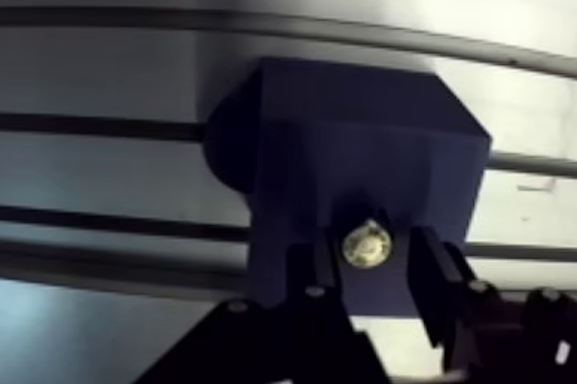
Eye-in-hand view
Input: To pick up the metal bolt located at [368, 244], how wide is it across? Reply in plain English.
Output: The estimated width of the metal bolt located at [368, 244] is 1.6 centimetres.
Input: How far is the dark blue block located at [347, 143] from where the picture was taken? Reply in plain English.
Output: The distance from the camera to the dark blue block located at [347, 143] comes out to 16.9 centimetres.
